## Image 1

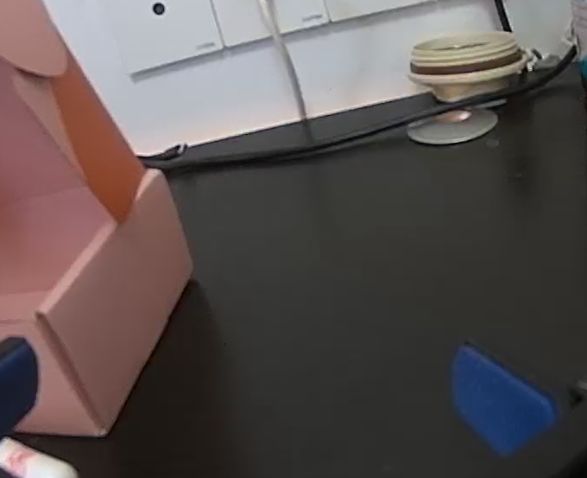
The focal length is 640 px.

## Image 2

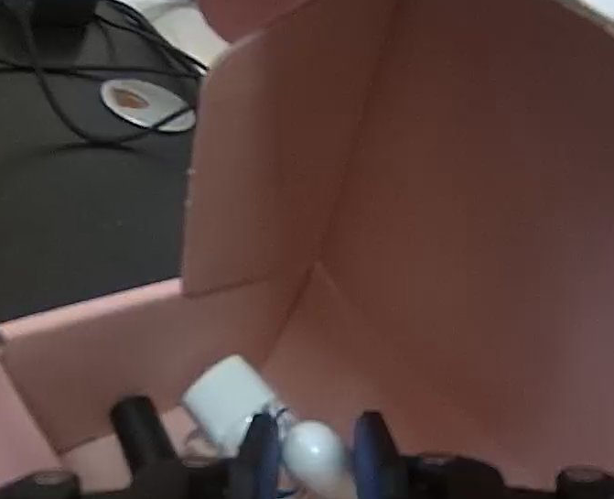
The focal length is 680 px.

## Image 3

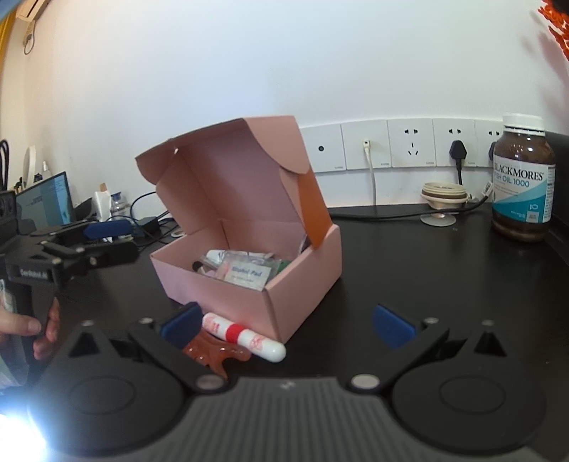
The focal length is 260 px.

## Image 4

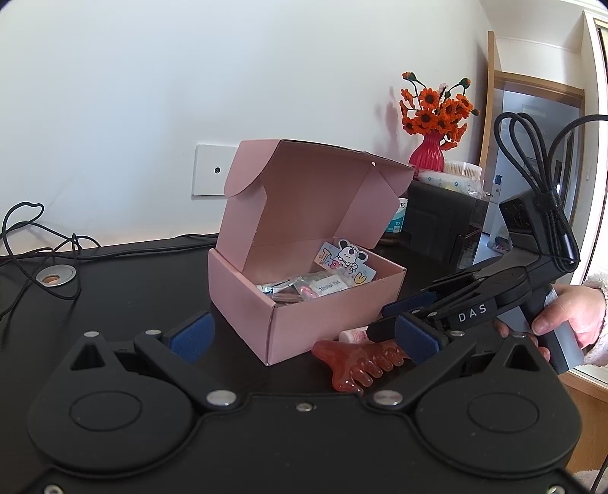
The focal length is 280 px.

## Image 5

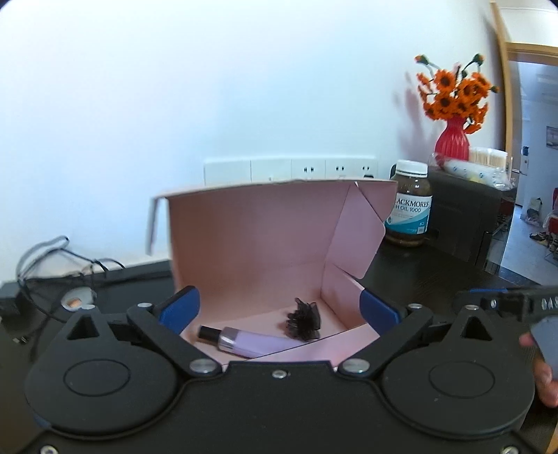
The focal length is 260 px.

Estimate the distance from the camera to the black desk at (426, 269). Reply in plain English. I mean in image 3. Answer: It's roughly 9.9 inches from the lens.
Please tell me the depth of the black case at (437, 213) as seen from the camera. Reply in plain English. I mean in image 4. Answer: Looks like 23.0 inches.
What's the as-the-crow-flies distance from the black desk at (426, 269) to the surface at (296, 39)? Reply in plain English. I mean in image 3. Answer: Around 18.2 inches, point to point.
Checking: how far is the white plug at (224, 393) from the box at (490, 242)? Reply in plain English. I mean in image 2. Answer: Approximately 3.7 inches.
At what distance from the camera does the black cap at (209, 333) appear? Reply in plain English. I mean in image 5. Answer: I'd say 9.2 inches.
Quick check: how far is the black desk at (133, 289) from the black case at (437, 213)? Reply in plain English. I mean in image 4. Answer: They're about 23.4 inches apart.
